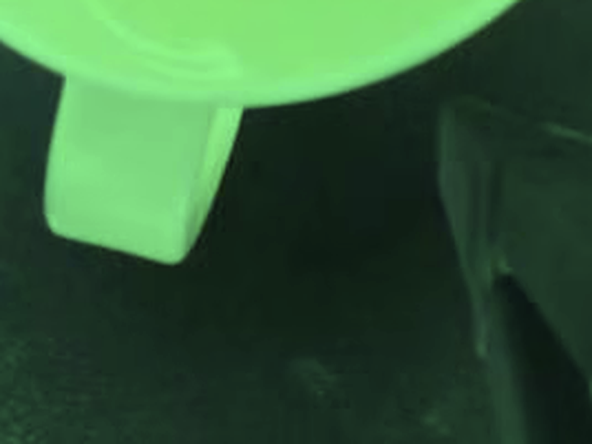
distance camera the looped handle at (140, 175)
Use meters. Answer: Approximately 0.142 m.
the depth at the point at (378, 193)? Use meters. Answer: Approximately 0.214 m.
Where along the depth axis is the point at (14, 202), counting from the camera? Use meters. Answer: Approximately 0.215 m.
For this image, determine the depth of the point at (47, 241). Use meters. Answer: Approximately 0.217 m.
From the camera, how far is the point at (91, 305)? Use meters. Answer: Approximately 0.218 m.
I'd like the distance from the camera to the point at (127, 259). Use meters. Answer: Approximately 0.217 m.
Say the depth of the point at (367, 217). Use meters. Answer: Approximately 0.215 m.
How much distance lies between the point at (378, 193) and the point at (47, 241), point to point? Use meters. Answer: Approximately 0.051 m.
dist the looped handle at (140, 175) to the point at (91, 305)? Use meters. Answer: Approximately 0.080 m.
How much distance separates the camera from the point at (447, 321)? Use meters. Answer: Approximately 0.217 m.
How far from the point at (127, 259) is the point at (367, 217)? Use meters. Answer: Approximately 0.037 m.
